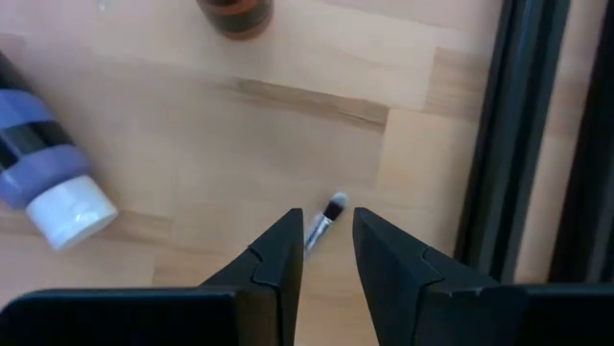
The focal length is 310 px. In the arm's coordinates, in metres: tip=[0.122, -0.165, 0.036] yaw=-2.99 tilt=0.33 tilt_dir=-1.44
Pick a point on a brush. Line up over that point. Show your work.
Brush: at (338, 203)
Going straight down, the gripper lands at: (325, 205)
Gap right in the image ≈ 0.006 m
Gap up in the image ≈ 0.001 m
Image right, in the arm's axes = (cos(yaw), sin(yaw)) = (cos(-2.99), sin(-2.99)) = (-0.989, -0.151)
Image up, in the arm's axes = (-sin(yaw), cos(yaw)) = (0.151, -0.989)
Move = gap right * image right + gap up * image up = 0.006 * (-0.989, -0.151) + 0.001 * (0.151, -0.989) = (-0.006, -0.002) m
Goal = tip + move = (0.122, -0.165) + (-0.006, -0.002) = (0.116, -0.167) m
Distance to move = sqrt((-0.006)^2 + (-0.002)^2) = 0.006 m
Lined up before the move (within 0.02 m)? 0.006 < 0.02, so yes
